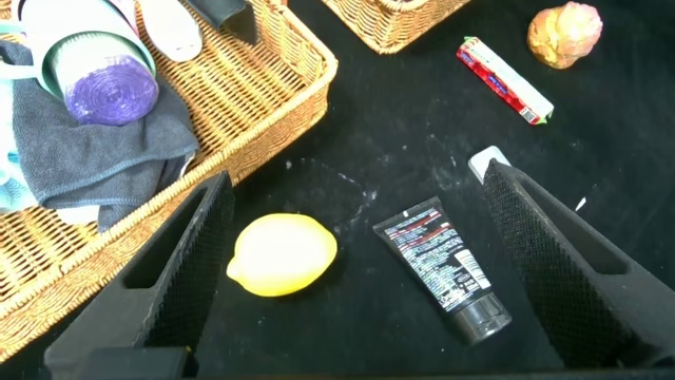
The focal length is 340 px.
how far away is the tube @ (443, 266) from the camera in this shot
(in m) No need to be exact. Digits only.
0.30

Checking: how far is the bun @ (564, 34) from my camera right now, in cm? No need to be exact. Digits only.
40

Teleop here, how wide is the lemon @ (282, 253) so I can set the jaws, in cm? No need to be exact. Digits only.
7

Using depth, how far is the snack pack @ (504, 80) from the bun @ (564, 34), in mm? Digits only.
94

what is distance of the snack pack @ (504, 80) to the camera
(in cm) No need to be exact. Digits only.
39

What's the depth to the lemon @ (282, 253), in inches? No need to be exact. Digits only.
10

